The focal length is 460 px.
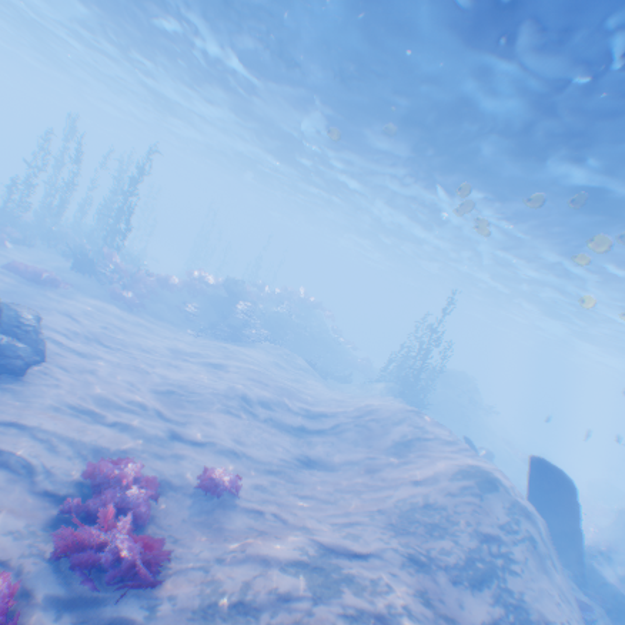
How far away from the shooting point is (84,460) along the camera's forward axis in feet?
29.6

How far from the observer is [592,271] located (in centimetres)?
2583

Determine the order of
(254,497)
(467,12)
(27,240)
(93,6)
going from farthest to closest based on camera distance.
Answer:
(27,240) > (93,6) > (467,12) > (254,497)

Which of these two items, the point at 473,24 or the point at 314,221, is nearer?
the point at 473,24

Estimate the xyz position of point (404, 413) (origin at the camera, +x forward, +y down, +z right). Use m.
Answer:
(16.38, 3.70, 3.23)

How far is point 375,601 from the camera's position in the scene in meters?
7.08

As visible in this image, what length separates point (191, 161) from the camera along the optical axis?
64005mm

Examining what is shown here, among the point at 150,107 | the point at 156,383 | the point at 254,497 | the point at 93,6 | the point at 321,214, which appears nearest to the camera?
the point at 254,497

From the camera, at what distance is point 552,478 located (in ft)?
47.4

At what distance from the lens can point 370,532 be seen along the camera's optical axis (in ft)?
30.5

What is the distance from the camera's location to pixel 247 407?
50.3ft

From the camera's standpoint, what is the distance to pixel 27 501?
284 inches

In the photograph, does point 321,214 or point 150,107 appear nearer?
point 150,107

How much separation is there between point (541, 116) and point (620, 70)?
3.12 metres

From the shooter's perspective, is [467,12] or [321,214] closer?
[467,12]

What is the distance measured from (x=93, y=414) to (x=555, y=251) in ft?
78.9

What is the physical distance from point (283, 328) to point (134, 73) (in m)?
20.4

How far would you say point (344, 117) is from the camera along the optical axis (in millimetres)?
21818

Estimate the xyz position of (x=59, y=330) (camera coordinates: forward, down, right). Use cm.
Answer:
(1556, 69, -905)

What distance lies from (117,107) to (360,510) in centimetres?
5289

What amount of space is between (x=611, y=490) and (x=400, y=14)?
1940 inches

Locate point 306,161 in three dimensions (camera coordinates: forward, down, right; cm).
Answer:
(3305, -1021, -63)

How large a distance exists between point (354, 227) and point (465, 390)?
21.2 meters
